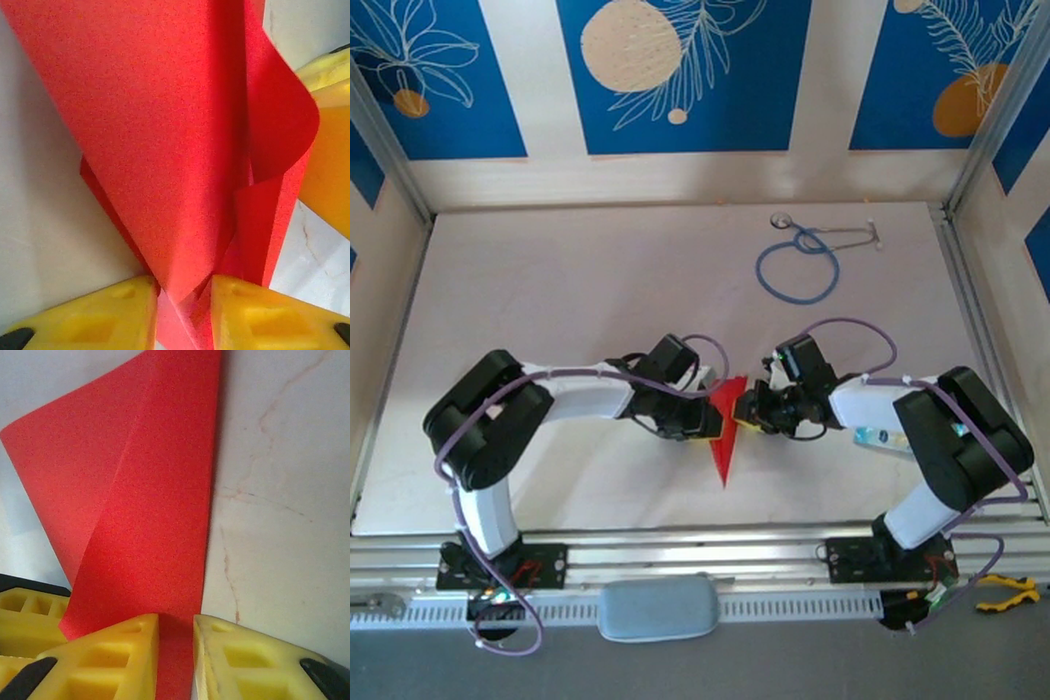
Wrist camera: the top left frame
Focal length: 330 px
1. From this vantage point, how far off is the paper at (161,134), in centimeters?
Its depth is about 7.3 cm.
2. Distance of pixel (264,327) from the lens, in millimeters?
Roughly 72 mm.
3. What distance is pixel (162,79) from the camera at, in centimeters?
Estimated at 6.9 cm.
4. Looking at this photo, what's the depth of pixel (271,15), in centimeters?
9.0 cm.
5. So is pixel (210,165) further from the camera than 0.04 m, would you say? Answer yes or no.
Yes
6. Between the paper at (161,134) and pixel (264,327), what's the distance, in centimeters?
Around 4.7 cm, point to point.
